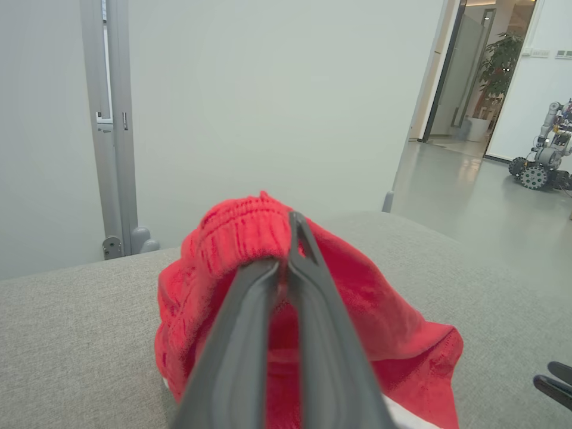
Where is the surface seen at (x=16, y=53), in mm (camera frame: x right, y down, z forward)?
(-428, -255, 415)

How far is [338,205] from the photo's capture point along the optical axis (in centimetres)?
104.4

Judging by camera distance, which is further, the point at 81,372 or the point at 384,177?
the point at 384,177

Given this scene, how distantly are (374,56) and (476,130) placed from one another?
13.225 ft

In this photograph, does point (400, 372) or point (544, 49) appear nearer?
point (400, 372)

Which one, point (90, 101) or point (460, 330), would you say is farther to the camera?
point (90, 101)

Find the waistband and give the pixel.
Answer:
[242, 232]

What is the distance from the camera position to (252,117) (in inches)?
28.17

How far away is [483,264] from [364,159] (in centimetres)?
61.0

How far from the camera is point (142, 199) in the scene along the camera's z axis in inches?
25.32

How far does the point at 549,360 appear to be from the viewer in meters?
0.306

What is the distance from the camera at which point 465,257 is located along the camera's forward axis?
49.2 centimetres

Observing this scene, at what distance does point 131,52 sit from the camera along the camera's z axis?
1.693 ft

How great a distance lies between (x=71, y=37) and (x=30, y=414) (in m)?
0.543

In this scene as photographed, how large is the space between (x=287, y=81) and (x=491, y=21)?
4.449 metres

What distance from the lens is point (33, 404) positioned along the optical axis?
0.182 metres

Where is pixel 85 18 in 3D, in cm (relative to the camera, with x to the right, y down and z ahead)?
(-33.7, -33.1, 44.9)

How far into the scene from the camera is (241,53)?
0.635 meters
